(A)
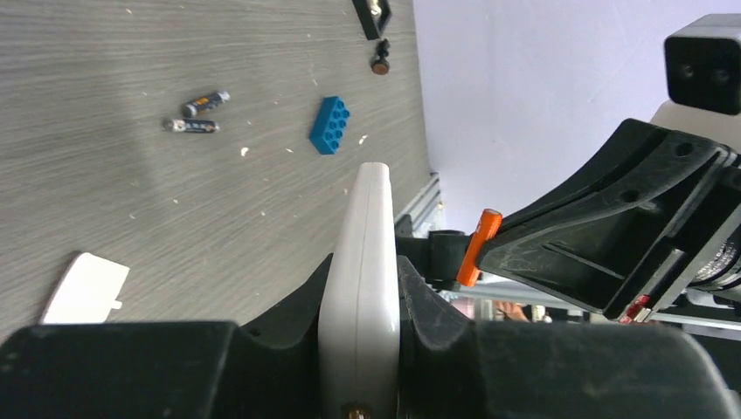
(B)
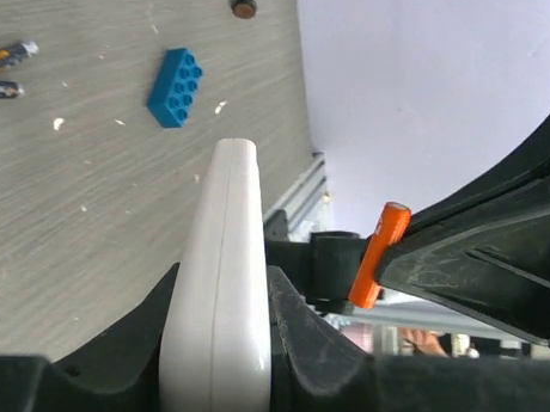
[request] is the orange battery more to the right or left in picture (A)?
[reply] Right.
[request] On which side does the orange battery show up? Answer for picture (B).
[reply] Right.
